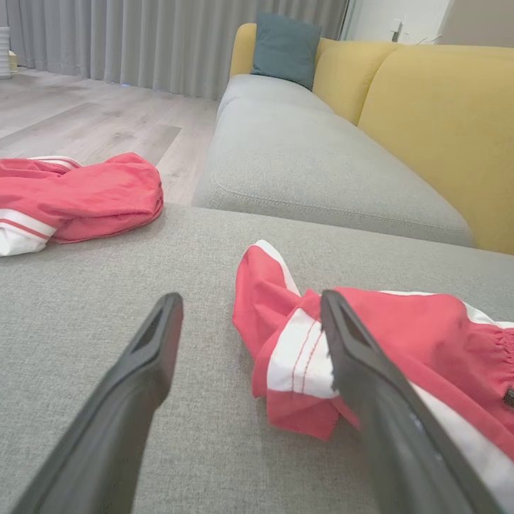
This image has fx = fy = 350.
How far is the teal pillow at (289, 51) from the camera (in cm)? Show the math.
True size ≈ 43.2 cm
Edges: (255, 46), (315, 55)
Size in the image = √((315 − 255)² + (55 − 46)²) = 61 px
Distance = focal length × true size ÷ size in the image = 350 × 43.2 ÷ 61 = 247.9 cm
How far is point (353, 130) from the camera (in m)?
1.228
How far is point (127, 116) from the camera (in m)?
2.339
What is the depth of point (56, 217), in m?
0.309
